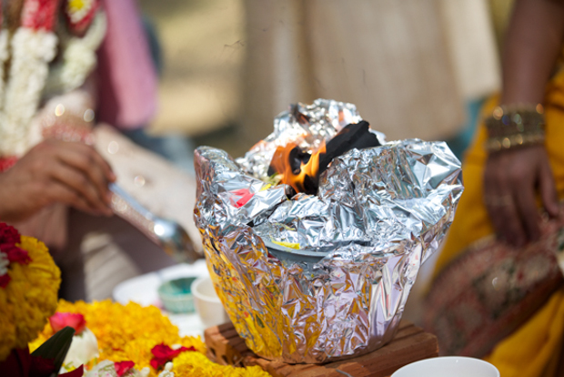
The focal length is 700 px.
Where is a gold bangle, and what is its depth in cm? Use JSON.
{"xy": [515, 127], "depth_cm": 93.6}
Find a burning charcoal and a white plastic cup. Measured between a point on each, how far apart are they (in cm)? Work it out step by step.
Burning charcoal: at (317, 160), depth ≈ 62.4 cm
White plastic cup: at (207, 302), depth ≈ 74.2 cm
Gap in the image plane ≈ 18.2 cm
Depth gap = 74.2 - 62.4 = 11.8 cm
Straight-line distance = sqrt(gap in the image plane^2 + depth gap^2) = sqrt(18.2^2 + 11.8^2) = 21.7 cm
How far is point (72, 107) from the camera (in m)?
1.12
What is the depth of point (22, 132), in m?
1.09
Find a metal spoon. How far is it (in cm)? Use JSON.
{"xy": [154, 226], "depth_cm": 91.3}
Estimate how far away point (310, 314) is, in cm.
58.9
